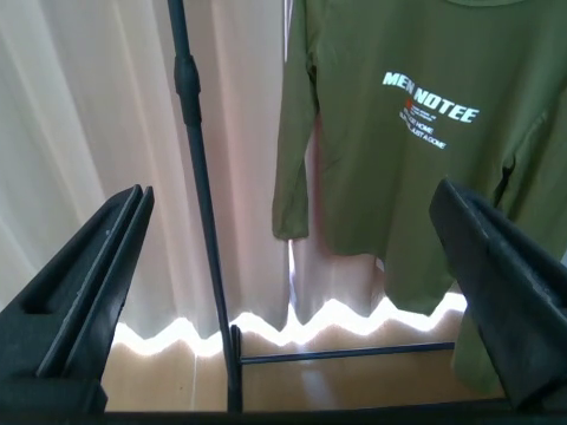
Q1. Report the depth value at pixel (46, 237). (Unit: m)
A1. 0.890 metres

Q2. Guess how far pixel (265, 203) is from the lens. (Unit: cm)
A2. 88.9 centimetres

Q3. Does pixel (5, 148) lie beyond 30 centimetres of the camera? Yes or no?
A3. yes

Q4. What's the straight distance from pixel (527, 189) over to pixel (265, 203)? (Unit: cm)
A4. 53.5 centimetres

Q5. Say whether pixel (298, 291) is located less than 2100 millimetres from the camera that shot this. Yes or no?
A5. yes

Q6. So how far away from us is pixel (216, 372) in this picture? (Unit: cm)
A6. 108.2 centimetres

